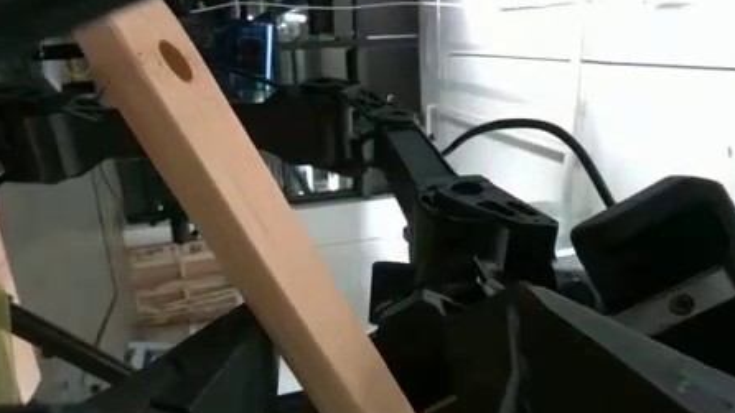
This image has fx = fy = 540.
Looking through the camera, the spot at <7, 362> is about 52 centimeters away.
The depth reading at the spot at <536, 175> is 351 centimeters.
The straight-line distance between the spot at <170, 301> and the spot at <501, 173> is 318 centimeters.
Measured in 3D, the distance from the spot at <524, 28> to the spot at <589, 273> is 363 centimeters.
